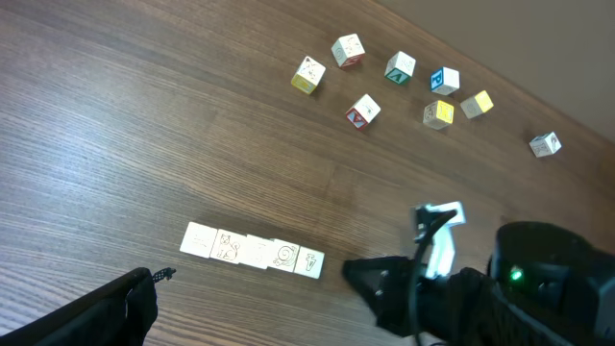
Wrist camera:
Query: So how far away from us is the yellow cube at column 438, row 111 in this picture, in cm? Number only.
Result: 45.2
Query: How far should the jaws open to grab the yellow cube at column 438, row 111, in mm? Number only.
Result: 43
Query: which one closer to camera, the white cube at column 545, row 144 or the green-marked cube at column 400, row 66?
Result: green-marked cube
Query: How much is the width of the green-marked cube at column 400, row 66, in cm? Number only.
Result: 3.8
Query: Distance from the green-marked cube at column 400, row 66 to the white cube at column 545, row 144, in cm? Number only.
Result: 30.4
